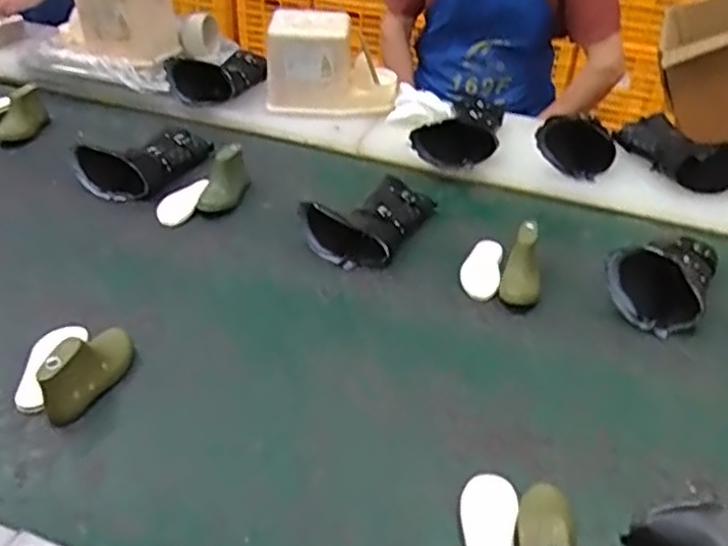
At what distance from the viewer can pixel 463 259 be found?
41.64 inches

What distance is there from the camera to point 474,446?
77.6 cm

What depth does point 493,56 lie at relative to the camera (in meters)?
1.53

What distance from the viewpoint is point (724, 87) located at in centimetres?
143.6

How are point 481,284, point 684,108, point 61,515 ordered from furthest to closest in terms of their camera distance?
point 684,108
point 481,284
point 61,515

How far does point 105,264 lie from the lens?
1026 mm

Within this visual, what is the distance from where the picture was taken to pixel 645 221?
1158mm

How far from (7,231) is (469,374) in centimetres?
73.3

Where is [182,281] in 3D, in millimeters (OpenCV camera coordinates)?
(-247, 12, 958)

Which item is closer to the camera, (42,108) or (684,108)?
(42,108)

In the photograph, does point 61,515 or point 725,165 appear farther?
point 725,165

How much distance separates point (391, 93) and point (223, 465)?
2.755 ft

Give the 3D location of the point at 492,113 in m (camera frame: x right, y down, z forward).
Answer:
(0.239, -0.297, 1.306)

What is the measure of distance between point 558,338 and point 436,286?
185mm

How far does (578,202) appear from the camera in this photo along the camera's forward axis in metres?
1.20

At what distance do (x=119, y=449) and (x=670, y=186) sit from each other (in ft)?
3.09

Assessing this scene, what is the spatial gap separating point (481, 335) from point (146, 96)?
0.84 meters

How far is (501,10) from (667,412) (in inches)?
38.06

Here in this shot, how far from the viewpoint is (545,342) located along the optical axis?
0.92m

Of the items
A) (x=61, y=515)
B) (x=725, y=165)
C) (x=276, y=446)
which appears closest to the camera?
(x=61, y=515)

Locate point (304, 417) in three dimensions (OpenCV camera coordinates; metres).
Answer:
(-0.068, 0.166, 0.808)

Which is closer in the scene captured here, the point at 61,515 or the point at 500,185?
the point at 61,515

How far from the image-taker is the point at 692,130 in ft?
4.94
